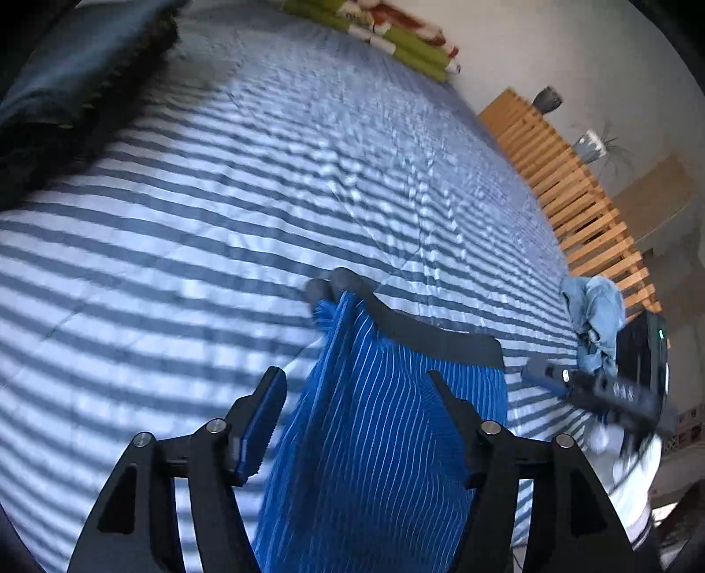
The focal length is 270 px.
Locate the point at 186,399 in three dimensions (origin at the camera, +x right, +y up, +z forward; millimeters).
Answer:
(-87, -52, 117)

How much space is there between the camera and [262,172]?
0.20 metres

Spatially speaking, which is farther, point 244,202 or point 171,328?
point 244,202

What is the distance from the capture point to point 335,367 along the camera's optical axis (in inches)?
6.16

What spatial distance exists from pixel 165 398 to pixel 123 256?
9.0 cm

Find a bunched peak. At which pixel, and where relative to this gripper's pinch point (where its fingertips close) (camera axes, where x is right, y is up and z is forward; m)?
(339,287), offset (-0.008, 0.044, 0.057)

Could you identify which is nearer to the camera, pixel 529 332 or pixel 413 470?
pixel 413 470

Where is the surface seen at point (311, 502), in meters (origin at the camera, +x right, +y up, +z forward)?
(-0.022, -0.111, 0.118)

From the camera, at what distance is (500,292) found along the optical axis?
318 millimetres

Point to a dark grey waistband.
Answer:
(440, 339)

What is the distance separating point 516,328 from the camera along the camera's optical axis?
31.0 centimetres

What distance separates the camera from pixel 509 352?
28.1 centimetres

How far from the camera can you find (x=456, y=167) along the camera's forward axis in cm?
41.8

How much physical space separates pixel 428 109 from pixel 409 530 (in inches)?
30.11

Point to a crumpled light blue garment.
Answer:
[594, 308]

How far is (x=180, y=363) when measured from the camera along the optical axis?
0.402 ft

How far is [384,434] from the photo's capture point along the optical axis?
15.1cm

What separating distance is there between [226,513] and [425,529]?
153mm

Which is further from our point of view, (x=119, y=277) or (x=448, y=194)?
(x=448, y=194)

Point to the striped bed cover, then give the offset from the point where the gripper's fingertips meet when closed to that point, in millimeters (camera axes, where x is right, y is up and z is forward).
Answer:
[220, 220], offset (-90, 90, 35)

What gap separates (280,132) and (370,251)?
0.512 feet
